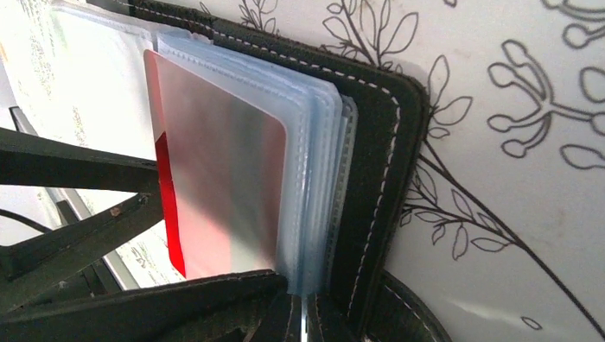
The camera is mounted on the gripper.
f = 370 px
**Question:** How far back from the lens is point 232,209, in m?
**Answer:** 0.096

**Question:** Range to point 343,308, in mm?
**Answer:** 86

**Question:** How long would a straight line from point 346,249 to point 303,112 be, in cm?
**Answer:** 3.2

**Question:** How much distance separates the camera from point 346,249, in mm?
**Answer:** 80

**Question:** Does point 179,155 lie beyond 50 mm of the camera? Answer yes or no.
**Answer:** Yes

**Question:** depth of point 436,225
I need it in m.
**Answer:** 0.067

